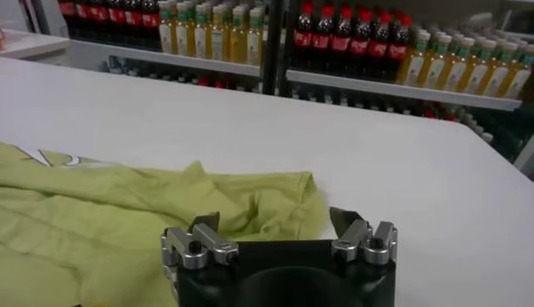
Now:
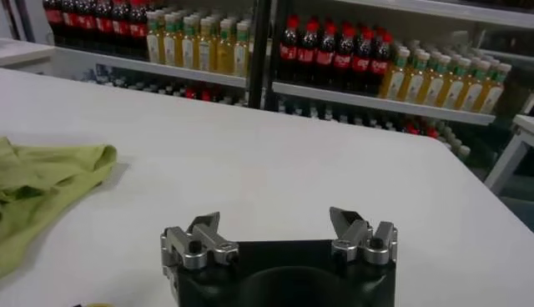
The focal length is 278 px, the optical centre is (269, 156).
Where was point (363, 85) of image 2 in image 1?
[380, 71]
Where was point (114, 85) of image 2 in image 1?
[127, 75]
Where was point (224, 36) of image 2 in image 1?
[236, 23]
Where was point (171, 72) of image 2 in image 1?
[183, 63]
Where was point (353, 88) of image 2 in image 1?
[370, 74]
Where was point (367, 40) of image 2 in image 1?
[385, 24]
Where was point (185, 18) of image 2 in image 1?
[197, 6]
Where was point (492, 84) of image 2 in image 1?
[519, 67]
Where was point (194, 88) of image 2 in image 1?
[207, 78]
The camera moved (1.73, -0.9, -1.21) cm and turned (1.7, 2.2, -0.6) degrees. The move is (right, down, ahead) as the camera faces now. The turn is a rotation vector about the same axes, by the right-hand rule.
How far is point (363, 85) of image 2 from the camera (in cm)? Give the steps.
Same point in image 1: (380, 71)
Lens distortion: small
With the camera's turn undone = (380, 71) rotated by (-1.7, -2.2, 0.6) degrees = (368, 82)
Shift in x = 368 - 363 = 5 px, too small to triangulate
Depth by eye ≈ 110.5 cm
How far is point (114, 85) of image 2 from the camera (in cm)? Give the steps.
Same point in image 1: (127, 75)
Lens distortion: small
With the camera's turn undone = (127, 75) rotated by (-1.7, -2.2, 0.6) degrees = (115, 81)
Shift in y = 81 - 85 = -4 px, too small to triangulate
Depth by eye ≈ 126.4 cm
